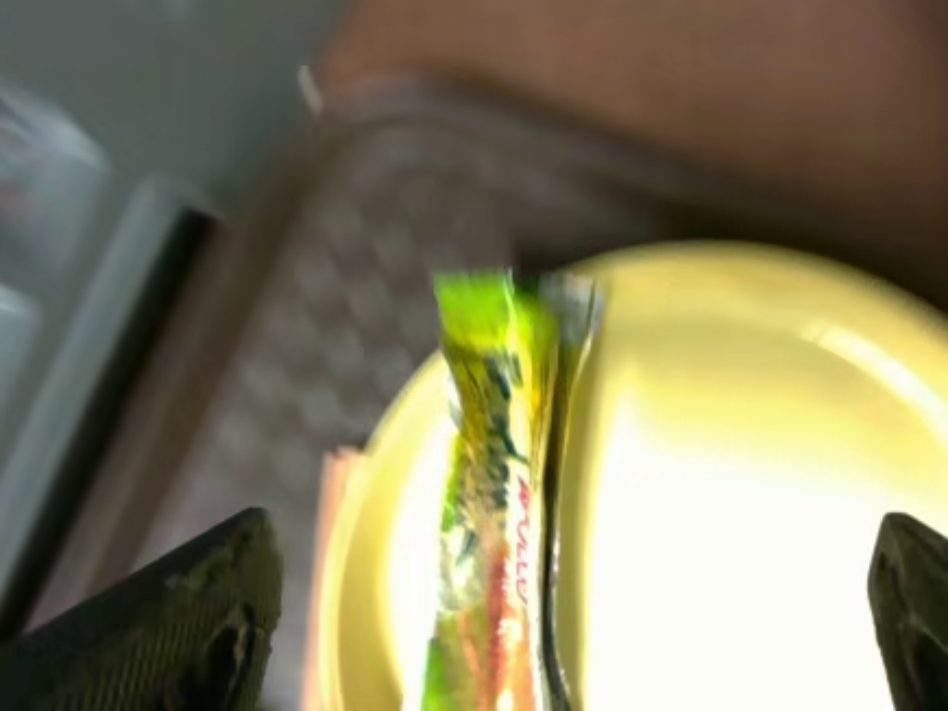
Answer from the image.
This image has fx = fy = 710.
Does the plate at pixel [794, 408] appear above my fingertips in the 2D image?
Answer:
yes
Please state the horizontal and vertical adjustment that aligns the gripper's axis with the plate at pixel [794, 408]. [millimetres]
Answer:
59 mm to the right, then 29 mm down
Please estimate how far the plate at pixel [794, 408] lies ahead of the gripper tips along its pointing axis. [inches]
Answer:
3.5 in
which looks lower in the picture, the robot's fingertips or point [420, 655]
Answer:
point [420, 655]
